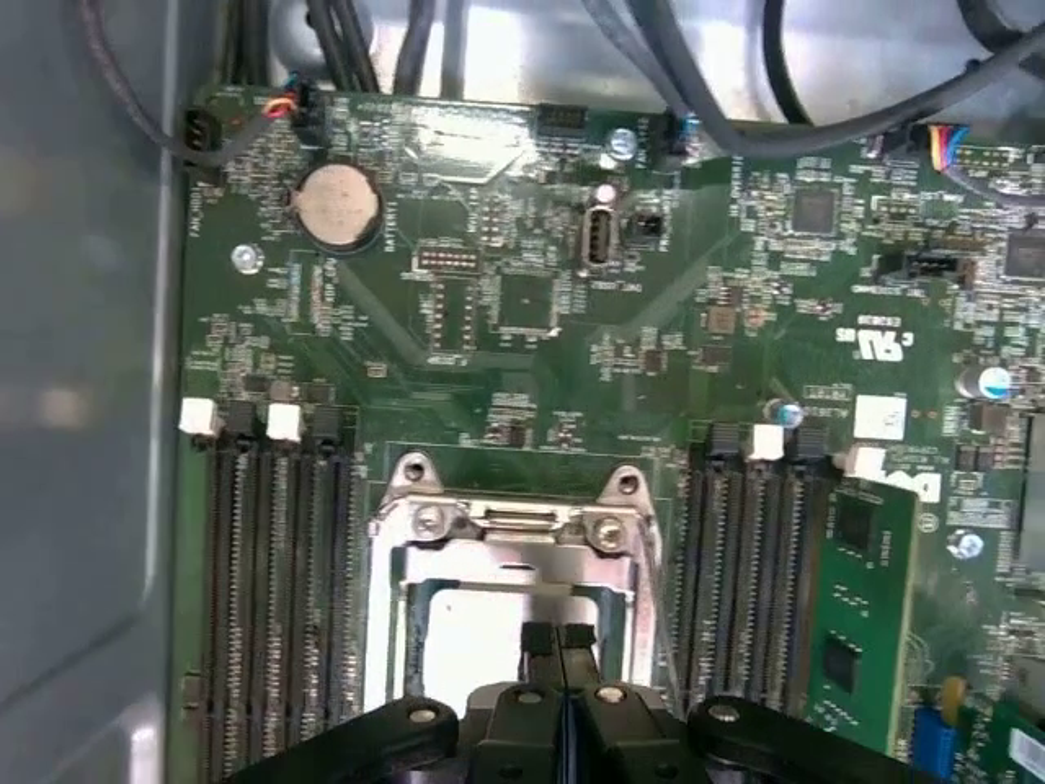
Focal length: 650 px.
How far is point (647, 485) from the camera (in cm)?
17.1
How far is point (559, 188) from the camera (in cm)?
16.7
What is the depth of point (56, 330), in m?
0.124
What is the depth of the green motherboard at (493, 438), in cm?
16.8
